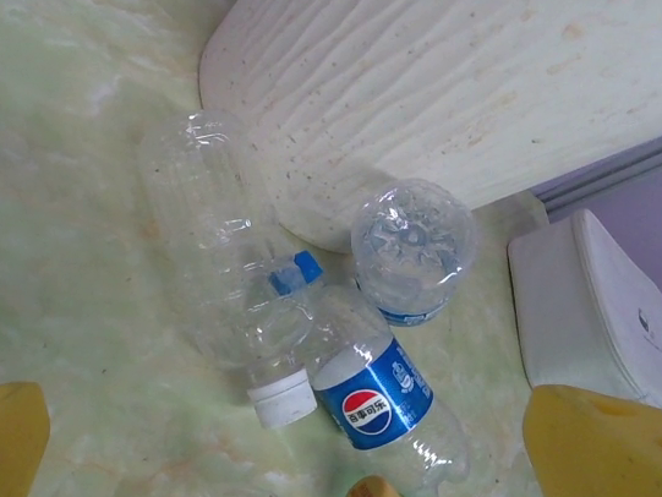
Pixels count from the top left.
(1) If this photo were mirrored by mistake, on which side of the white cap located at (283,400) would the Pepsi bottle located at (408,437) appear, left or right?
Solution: left
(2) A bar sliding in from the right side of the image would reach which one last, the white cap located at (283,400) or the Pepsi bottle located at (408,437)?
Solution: the white cap
